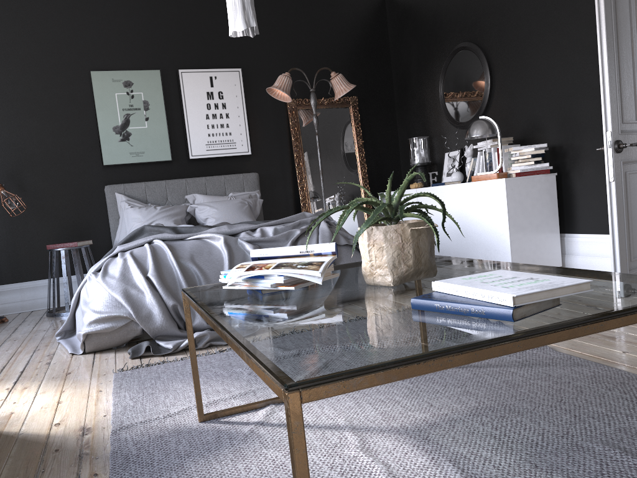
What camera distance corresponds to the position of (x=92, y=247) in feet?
20.7

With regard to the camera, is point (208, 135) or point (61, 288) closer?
point (61, 288)

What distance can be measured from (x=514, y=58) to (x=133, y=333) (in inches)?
169

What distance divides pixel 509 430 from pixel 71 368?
2.67 meters

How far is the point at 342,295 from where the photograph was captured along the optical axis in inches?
66.0

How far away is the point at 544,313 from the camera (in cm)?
118

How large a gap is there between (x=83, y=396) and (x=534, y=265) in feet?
7.42

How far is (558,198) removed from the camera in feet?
16.6

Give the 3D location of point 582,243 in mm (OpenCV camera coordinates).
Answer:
(2316, -56, 4837)

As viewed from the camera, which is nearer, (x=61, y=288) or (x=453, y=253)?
(x=453, y=253)

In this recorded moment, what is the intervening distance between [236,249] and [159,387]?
1.56 metres

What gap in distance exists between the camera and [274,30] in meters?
6.95

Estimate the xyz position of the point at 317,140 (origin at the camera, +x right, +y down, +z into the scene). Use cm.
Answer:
(-1, -128, 650)

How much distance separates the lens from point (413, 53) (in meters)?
7.00

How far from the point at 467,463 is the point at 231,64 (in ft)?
19.9

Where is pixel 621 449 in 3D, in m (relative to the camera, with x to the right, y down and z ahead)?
(0.92, 0.61, 1.68)

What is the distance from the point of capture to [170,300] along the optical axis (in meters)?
3.72

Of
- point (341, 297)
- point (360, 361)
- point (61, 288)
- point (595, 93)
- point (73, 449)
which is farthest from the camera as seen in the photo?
point (61, 288)

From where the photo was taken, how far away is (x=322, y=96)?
7213 mm

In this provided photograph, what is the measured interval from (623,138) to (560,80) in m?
1.75

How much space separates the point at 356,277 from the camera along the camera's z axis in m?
2.02

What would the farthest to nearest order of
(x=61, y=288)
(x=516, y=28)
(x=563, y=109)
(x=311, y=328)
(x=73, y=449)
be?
(x=61, y=288)
(x=516, y=28)
(x=563, y=109)
(x=73, y=449)
(x=311, y=328)

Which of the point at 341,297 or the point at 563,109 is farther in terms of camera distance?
the point at 563,109
